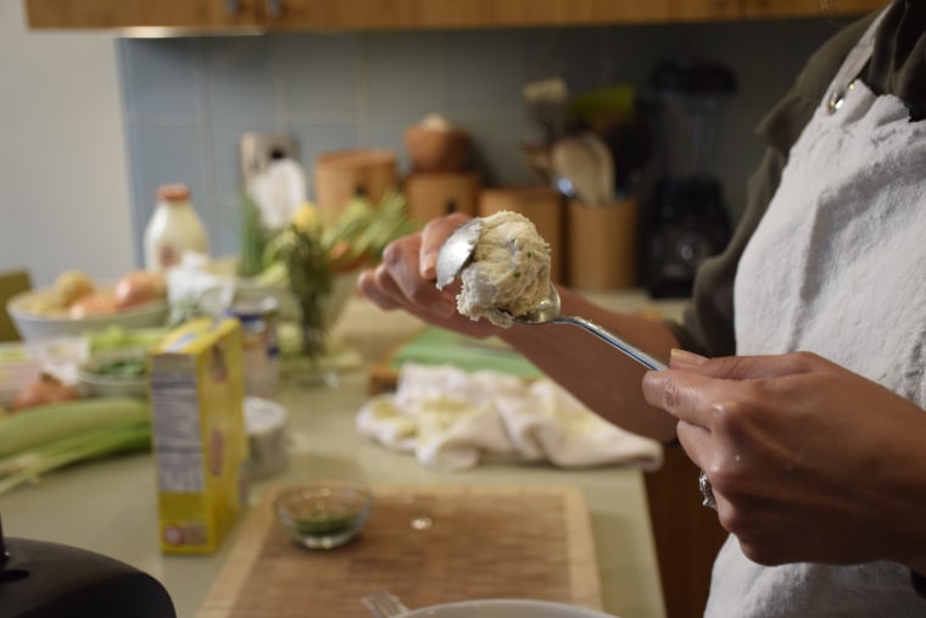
**Question:** closer to camera: the bowl of onion @ (89, 305) or the blender jug?
**Answer:** The bowl of onion is the nearer one.

**Question:** Estimate depth: the dish towel on counter @ (495, 422).
**Answer:** Looks like 1.80 meters.

**Question:** Which one's further back, point (656, 423) or point (825, 461)?
**Answer:** Point (656, 423) lies farther out.

